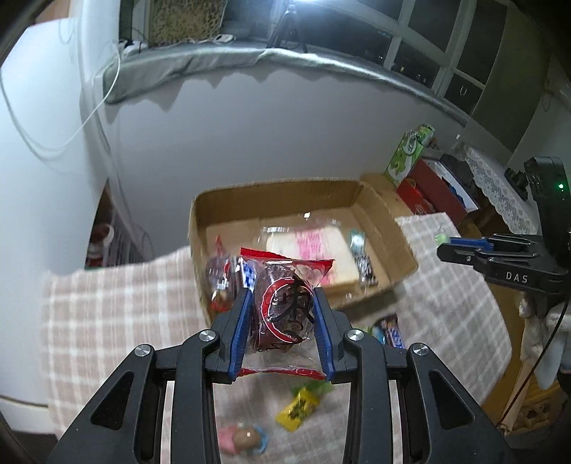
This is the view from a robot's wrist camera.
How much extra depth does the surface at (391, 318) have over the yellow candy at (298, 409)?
about 0.077 metres

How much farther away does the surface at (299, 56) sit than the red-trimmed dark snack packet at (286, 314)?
about 0.324 metres

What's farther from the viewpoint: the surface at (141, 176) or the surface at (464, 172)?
the surface at (464, 172)

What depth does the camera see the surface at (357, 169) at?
about 0.865 metres

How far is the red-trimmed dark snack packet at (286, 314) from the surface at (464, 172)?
about 1.243 metres

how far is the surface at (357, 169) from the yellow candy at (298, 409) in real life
about 0.885 metres

